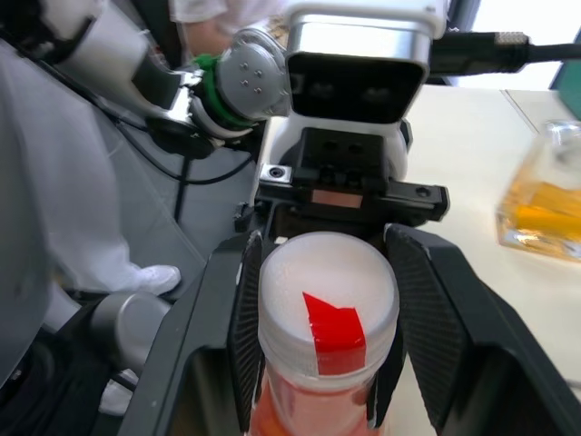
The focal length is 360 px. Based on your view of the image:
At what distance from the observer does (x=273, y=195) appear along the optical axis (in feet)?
0.445

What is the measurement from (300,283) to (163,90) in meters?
0.259

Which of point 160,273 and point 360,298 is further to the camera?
point 160,273

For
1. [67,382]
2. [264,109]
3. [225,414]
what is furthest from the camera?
[67,382]

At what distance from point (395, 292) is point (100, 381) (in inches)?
15.04

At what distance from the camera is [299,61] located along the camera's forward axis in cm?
10.1

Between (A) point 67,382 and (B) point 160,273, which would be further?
(B) point 160,273

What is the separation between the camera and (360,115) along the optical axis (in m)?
0.128

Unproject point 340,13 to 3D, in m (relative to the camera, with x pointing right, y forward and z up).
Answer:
(0.013, 0.096, 0.054)

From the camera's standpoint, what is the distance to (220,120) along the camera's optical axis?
0.912 feet

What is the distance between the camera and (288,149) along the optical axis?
0.509ft

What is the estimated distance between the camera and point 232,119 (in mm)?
276

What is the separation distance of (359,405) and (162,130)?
26.7cm

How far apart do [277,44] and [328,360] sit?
204 millimetres

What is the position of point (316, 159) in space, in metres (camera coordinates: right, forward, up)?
(0.009, 0.135, 0.020)

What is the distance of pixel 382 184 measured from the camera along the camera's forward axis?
0.129 metres

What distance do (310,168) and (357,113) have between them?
26 mm

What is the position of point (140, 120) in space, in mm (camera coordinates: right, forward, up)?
(-130, 305, 80)

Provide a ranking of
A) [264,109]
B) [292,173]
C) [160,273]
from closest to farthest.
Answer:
[292,173], [264,109], [160,273]

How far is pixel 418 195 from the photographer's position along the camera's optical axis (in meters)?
0.132

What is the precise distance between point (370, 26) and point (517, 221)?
32.0cm

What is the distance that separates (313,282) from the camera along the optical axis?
92 millimetres

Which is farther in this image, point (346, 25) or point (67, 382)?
point (67, 382)
